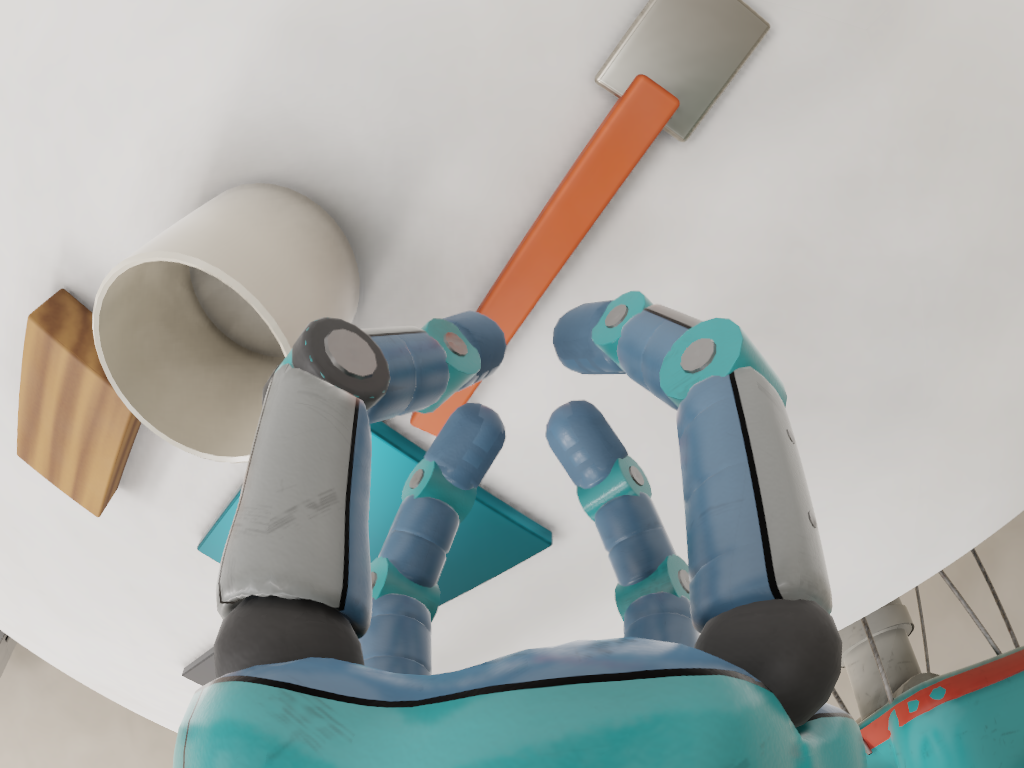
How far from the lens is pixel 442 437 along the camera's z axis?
12.7 centimetres

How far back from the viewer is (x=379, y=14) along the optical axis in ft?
0.425

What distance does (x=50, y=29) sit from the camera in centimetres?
11.4

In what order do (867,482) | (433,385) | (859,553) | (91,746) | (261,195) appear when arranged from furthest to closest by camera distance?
(91,746) → (859,553) → (867,482) → (261,195) → (433,385)

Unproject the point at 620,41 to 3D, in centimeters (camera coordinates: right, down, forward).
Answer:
(3.3, -10.3, 13.2)

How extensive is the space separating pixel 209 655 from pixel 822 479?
525 mm

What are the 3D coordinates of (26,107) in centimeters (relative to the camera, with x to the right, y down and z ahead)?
(-20.6, -11.7, 13.1)

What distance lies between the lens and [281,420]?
60 mm

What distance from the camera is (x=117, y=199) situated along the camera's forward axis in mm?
161

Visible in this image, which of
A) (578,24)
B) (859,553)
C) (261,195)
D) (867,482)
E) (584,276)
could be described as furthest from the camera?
(859,553)

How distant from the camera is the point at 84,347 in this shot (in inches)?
7.07

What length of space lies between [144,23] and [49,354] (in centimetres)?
14.9

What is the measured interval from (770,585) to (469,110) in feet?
0.504

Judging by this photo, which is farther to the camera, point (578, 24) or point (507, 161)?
point (507, 161)

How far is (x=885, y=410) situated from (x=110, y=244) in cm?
36.8

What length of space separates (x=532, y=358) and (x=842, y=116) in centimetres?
14.9

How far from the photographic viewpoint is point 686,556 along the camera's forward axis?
0.928 feet

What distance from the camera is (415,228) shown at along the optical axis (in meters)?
0.173

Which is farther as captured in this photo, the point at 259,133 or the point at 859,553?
the point at 859,553

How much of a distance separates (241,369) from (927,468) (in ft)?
1.196

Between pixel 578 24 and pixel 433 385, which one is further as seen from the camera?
pixel 578 24

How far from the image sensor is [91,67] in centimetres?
12.8

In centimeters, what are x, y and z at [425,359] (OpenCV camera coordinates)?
(-1.5, -0.4, 8.7)
